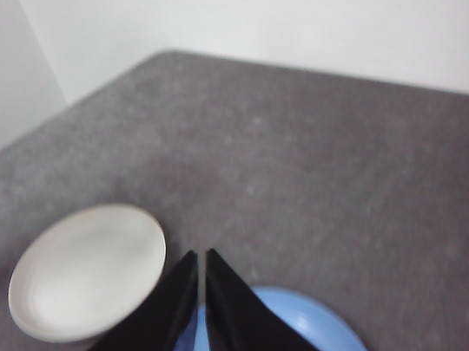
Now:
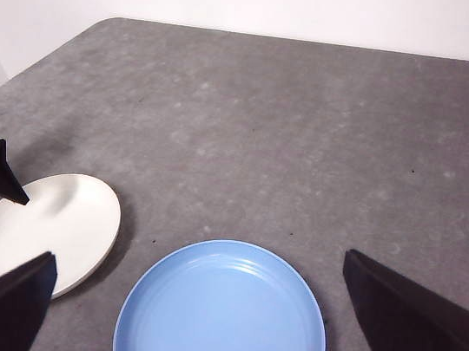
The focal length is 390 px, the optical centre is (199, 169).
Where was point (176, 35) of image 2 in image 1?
[230, 68]
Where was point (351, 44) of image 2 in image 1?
[414, 83]
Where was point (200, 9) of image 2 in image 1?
[255, 43]
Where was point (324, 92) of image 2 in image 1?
[384, 133]
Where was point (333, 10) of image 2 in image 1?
[395, 48]
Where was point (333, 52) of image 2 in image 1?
[395, 91]
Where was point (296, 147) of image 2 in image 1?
[353, 192]
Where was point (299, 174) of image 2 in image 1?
[356, 222]
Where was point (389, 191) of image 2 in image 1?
[459, 249]
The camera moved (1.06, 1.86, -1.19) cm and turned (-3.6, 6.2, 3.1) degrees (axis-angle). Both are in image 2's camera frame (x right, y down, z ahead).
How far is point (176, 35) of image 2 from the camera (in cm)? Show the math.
Match in image 1: (230, 68)
Lens distortion: small
Without the rotation = (230, 68) rotated by (3.6, -6.2, -3.1) degrees = (182, 41)
Parallax in x = 182 - 176 = 6 px, too small to triangulate
Depth ≈ 88.3 cm
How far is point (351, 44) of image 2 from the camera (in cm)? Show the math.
Match in image 1: (414, 83)
Lens distortion: small
Without the rotation = (414, 83) rotated by (3.6, -6.2, -3.1) degrees = (360, 52)
Parallax in x = 360 - 351 = 9 px, too small to triangulate
Depth ≈ 74.4 cm
